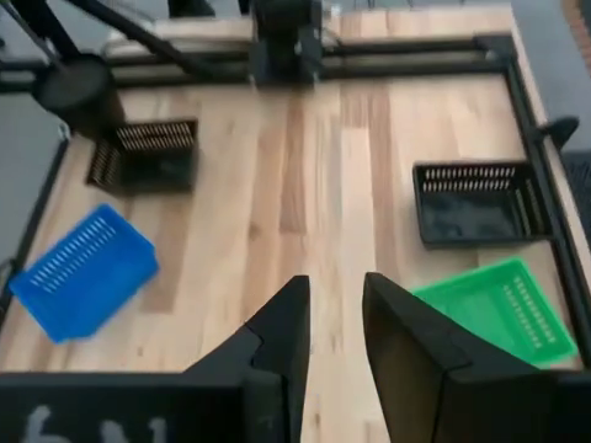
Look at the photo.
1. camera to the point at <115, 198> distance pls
Around 0.609 m
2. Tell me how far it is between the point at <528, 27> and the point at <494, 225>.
Around 1.843 m
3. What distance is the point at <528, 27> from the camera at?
Around 1.871 m
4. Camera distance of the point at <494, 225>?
Around 0.523 m
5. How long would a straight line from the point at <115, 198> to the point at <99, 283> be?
Around 0.137 m
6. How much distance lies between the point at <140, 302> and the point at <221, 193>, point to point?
Around 0.188 m
